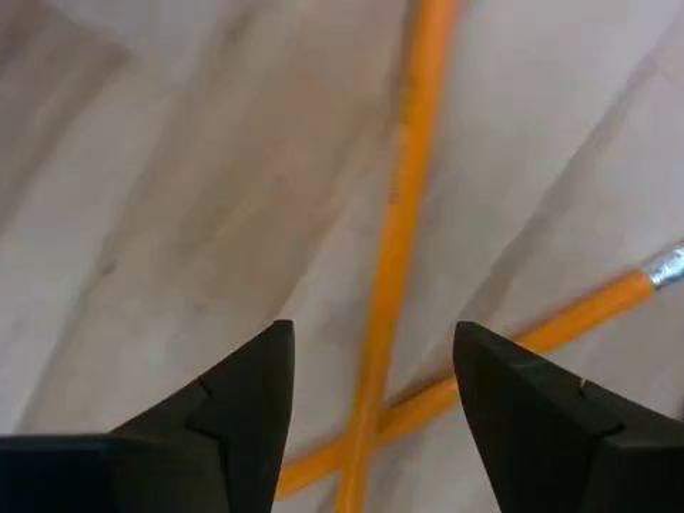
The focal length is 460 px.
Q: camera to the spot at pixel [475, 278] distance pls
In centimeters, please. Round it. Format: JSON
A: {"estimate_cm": 12}
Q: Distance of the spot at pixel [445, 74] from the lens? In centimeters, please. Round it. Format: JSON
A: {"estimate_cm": 10}
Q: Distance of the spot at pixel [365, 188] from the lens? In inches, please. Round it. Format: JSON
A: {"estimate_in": 4}
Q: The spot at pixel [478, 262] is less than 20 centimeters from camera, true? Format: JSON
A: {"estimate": true}
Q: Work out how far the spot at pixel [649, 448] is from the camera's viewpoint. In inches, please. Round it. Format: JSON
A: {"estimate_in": 2}
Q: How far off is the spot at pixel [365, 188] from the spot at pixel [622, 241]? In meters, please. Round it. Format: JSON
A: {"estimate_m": 0.08}
